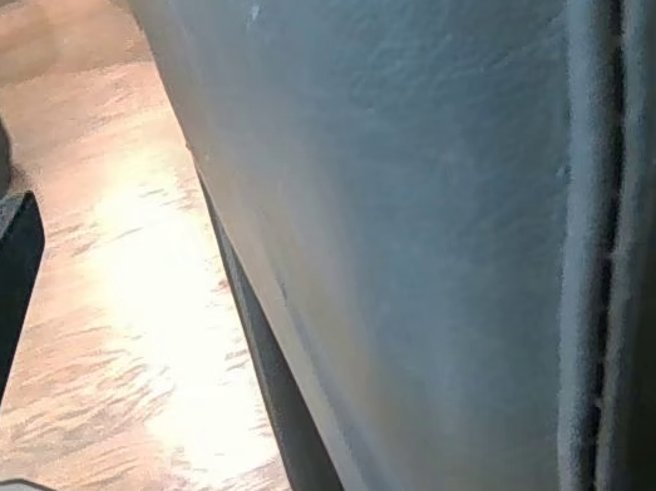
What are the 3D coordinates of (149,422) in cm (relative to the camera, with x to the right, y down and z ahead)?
(-21.6, 21.6, 97.7)

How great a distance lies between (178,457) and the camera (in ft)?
3.050

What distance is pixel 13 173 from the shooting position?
1503mm

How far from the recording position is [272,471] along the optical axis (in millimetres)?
899

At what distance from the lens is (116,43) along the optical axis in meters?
1.832

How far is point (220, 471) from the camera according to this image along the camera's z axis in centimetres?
90.7

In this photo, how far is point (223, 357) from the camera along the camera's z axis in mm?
1037

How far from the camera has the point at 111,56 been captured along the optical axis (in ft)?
5.839

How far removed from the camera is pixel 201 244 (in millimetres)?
1220

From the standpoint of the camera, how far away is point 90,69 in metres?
1.759
